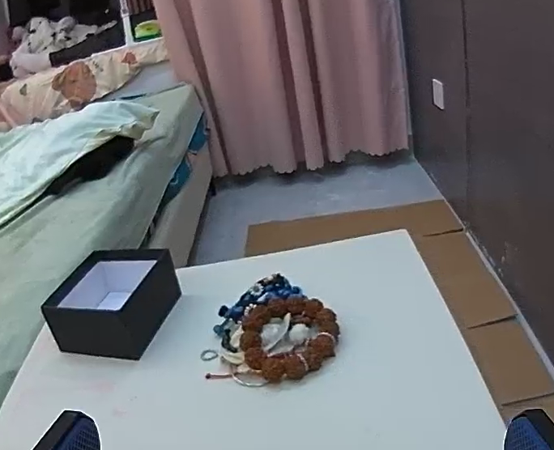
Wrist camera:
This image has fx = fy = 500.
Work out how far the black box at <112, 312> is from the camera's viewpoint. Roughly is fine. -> The camera is 43cm from the black box at <112, 312>.
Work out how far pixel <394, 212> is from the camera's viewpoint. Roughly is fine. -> The camera is 162cm from pixel <394, 212>.
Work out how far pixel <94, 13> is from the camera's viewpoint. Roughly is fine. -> The camera is 243cm from pixel <94, 13>.
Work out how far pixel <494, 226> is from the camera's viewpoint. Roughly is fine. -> The camera is 118cm from pixel <494, 226>.
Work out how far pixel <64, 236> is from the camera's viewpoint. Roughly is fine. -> The camera is 77cm from pixel <64, 236>.
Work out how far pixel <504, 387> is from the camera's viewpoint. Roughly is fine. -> The camera is 86cm from pixel <504, 387>.
